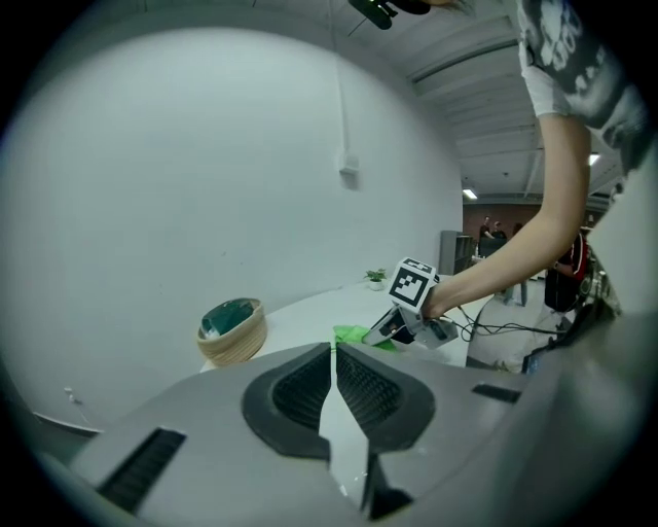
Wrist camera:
Operator: Tell me how far into the scene the cloth near x=355, y=336 sits, measured from the camera. No need to be exact.
Robot: about 13 in
Operator: which one closer to camera, the spot at pixel x=312, y=327 or the spot at pixel x=363, y=178?
Robot: the spot at pixel x=312, y=327
Operator: Is the gap between the camera and the spot at pixel x=366, y=365 smaller than 2 in?
Robot: no
Operator: For this image, determine the depth of the spot at pixel x=245, y=279. No need to be exact.
Robot: about 20 in
Operator: How much is the distance from the spot at pixel x=366, y=365 to the cloth near x=355, y=336? No need to be exact.
Robot: about 11 in
Operator: which is nearer, the spot at pixel x=412, y=148 or the spot at pixel x=215, y=337
Robot: the spot at pixel x=215, y=337
